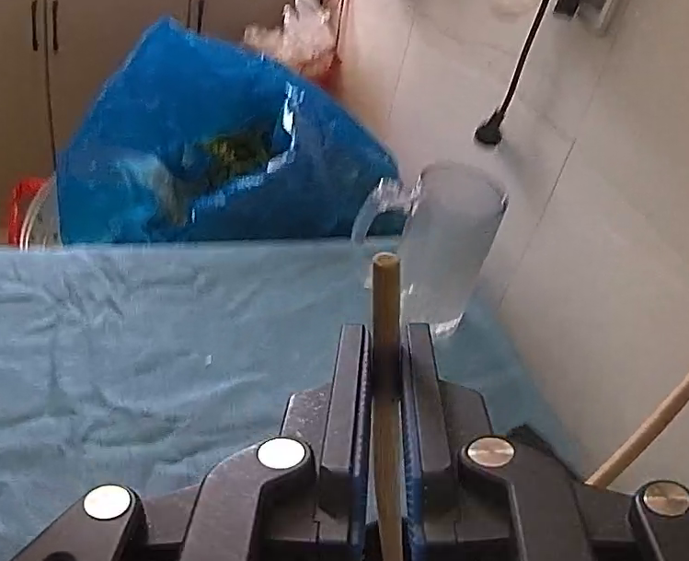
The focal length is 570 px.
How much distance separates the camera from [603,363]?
1.852 feet

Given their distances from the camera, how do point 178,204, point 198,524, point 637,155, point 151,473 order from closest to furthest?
point 198,524 → point 151,473 → point 637,155 → point 178,204

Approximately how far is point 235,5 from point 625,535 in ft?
4.600

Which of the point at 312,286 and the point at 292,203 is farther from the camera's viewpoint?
the point at 292,203

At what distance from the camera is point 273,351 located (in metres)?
0.489

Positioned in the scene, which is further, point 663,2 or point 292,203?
point 292,203

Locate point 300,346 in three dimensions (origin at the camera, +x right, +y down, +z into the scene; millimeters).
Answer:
(-39, 59, 498)

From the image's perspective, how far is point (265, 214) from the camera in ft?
2.051

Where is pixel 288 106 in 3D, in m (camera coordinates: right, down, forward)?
(-0.073, -0.219, 0.694)

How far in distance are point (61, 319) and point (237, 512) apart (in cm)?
45.3

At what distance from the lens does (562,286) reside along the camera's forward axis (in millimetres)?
619

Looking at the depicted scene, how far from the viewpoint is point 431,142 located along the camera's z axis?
86.6cm

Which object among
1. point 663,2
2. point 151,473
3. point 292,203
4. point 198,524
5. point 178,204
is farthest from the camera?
point 178,204

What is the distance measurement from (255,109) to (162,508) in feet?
2.450

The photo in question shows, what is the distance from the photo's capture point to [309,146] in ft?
2.153

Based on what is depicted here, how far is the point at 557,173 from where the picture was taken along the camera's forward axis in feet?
1.982

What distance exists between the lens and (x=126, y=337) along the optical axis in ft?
1.521

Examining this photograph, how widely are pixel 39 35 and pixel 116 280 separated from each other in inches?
39.27

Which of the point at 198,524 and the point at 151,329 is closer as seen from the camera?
the point at 198,524

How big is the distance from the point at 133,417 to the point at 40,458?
8.4cm

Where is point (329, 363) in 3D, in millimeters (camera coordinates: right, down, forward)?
(-13, 72, 490)

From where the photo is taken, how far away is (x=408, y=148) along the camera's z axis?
945mm

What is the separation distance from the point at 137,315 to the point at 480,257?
30.9cm
